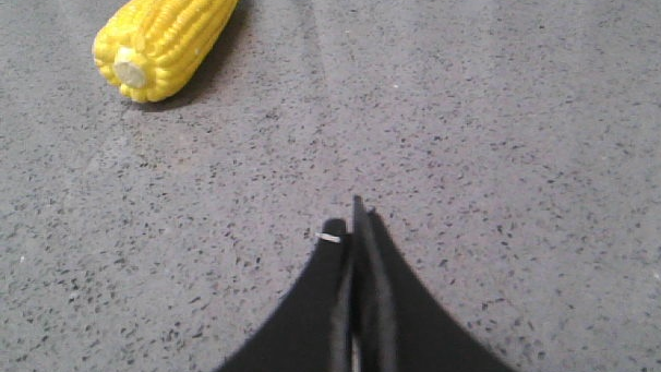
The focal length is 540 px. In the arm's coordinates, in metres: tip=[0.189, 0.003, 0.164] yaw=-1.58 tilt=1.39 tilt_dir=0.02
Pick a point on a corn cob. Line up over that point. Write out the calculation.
Corn cob: pixel (168, 27)
Where the gripper would land: below the picture
Offset right in the picture: about -0.101 m
Offset up in the picture: about 0.184 m
Picture right, in the arm's axes = (cos(yaw), sin(yaw)) = (cos(-1.58), sin(-1.58)) = (-0.009, -1.000)
Picture up, in the arm's axes = (-sin(yaw), cos(yaw)) = (1.000, -0.009)
Move = offset right * picture right + offset up * picture up = -0.101 * (-0.009, -1.000) + 0.184 * (1.000, -0.009) = (0.185, 0.099) m
New position = tip + move = (0.189, 0.003) + (0.185, 0.099) = (0.374, 0.102) m
Distance to move = sqrt(0.185^2 + 0.099^2) = 0.210 m
Lined up already (within 0.02 m)? 0.210 >= 0.02, so no
